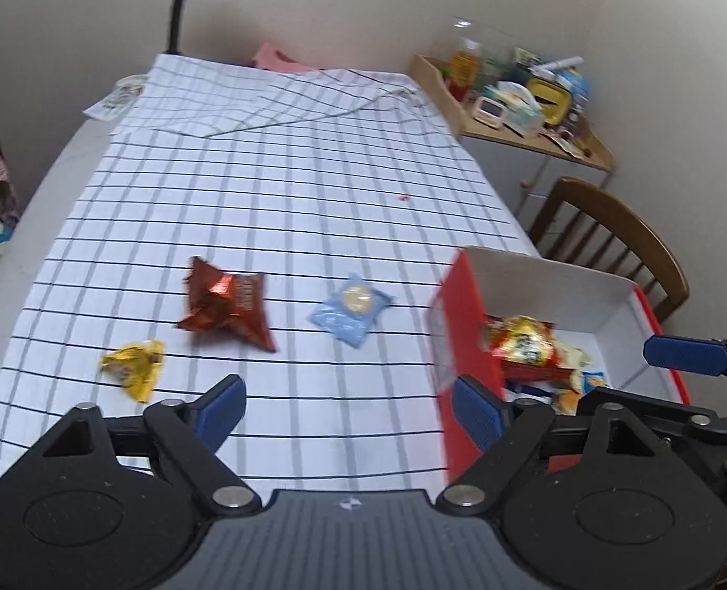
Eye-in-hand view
Estimate the camera's range to the spot at (x=119, y=7). Give it in centimeters. -> Approximately 63.7 centimeters.
Tell me the distance between the camera and the spot at (x=230, y=22). Give it in centimeters. -> Approximately 77.8 centimeters.
From where this photo was taken, how far away is the spot at (x=386, y=313)? Give it in centimeters. -> Approximately 44.8 centimeters.
